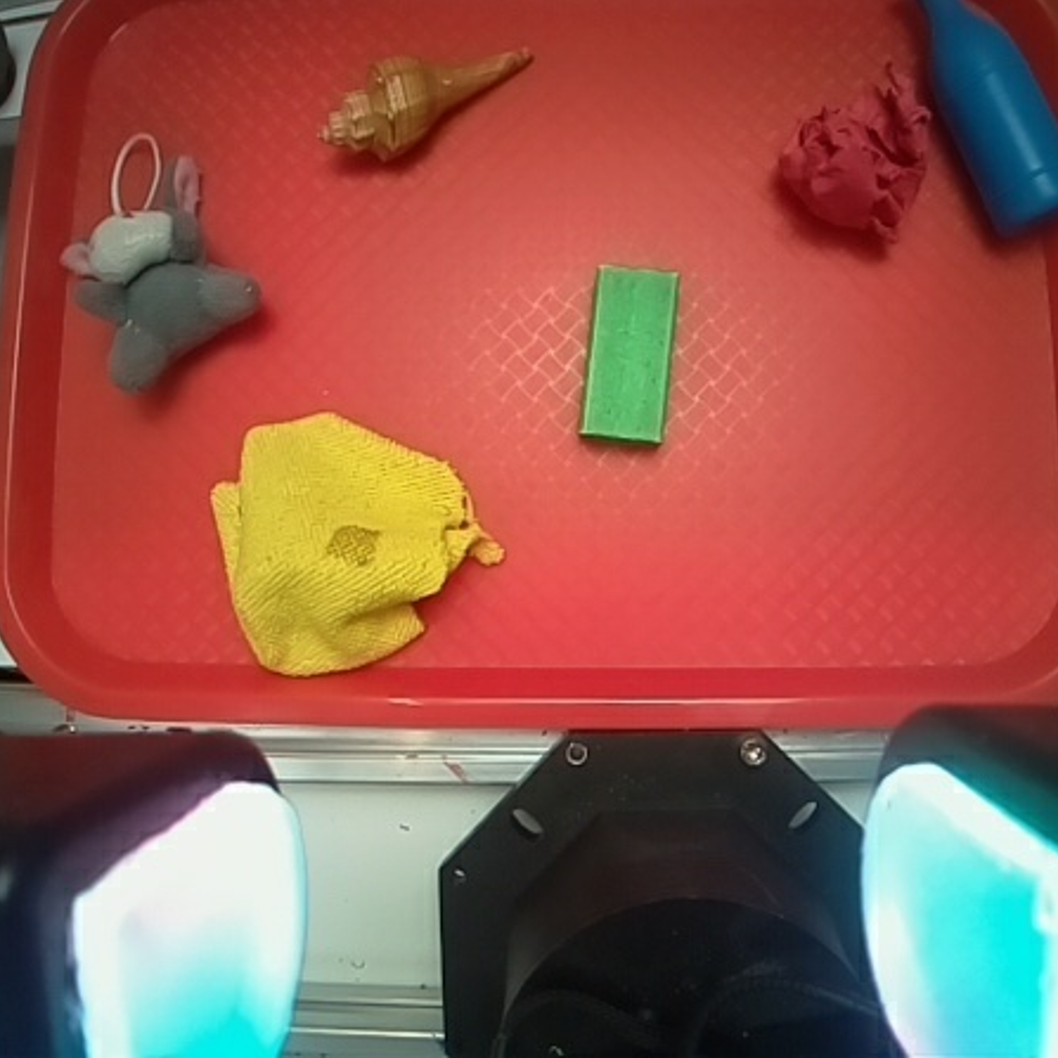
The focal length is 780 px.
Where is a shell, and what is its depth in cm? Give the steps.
Position in the image: (417, 100)
Edges: (398, 56), (442, 118)
Size in the image = √((442 - 398)² + (118 - 56)²) = 76 px
True size ≈ 2.6 cm
Distance from the camera = focal length × true size / size in the image = 780 × 2.6 / 76 = 26.7 cm
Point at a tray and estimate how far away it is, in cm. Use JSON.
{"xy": [550, 687], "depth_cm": 27.1}
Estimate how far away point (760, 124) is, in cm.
29.4
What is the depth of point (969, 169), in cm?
28.7
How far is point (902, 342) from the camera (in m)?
0.287
